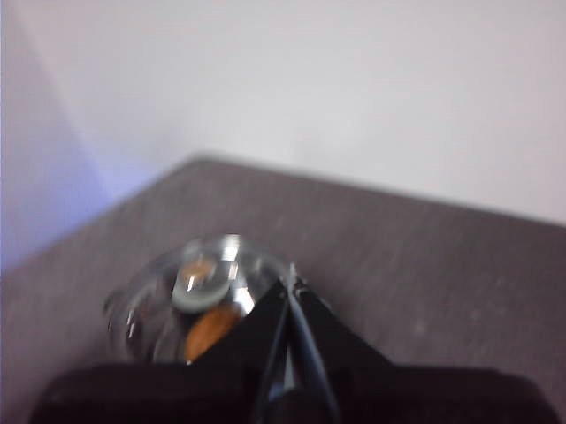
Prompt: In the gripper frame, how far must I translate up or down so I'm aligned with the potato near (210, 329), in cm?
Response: down by 25.0 centimetres

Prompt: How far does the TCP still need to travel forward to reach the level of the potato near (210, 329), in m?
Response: 0.300 metres

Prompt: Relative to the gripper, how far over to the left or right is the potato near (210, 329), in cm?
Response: left by 9.9 centimetres

